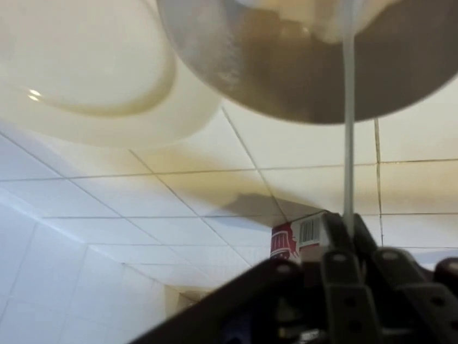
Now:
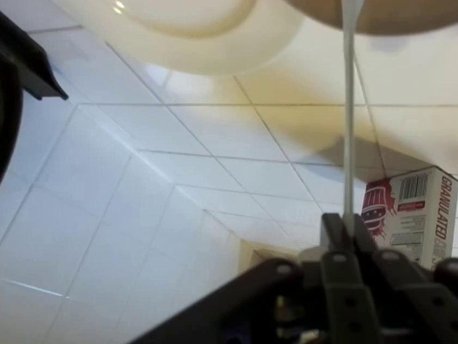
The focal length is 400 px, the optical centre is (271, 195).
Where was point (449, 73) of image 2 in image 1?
[317, 144]
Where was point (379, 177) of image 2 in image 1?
[282, 222]
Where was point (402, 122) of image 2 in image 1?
[290, 180]
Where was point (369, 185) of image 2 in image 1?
[274, 229]
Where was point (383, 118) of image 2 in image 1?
[273, 178]
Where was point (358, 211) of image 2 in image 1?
[269, 250]
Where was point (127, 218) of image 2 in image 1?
[38, 289]
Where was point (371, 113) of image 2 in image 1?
[262, 174]
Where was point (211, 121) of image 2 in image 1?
[116, 189]
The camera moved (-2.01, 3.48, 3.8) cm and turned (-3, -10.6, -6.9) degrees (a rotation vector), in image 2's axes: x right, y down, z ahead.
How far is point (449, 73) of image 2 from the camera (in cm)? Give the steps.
Same point in image 1: (317, 144)
Lens distortion: small
Corrected for the turn = (317, 144) rotated by (3, 10.6, 6.9) degrees = (403, 131)
Disparity in y = 131 − 73 = 58 px
Pixels from centre = 131 − 195 = -64 px
Depth = (focal length × move down − pixels from centre × move ahead) / disparity = (400 × 3.48 − (-64) × 3.8) / 58 = (1392 − (-243.2)) / 58 = 1635.2 / 58 = 28.2 cm
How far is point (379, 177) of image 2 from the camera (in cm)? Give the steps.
Same point in image 1: (282, 222)
Lens distortion: small
Corrected for the turn = (282, 222) rotated by (3, 10.6, 6.9) degrees = (355, 207)
Disparity in y = 207 − 177 = 30 px
Pixels from centre = 207 − 195 = 12 px
Depth = (focal length × move down − pixels from centre × move ahead) / disparity = (400 × 3.48 − 12 × 3.8) / 30 = (1392 − 45.6) / 30 = 1346.4 / 30 = 44.9 cm
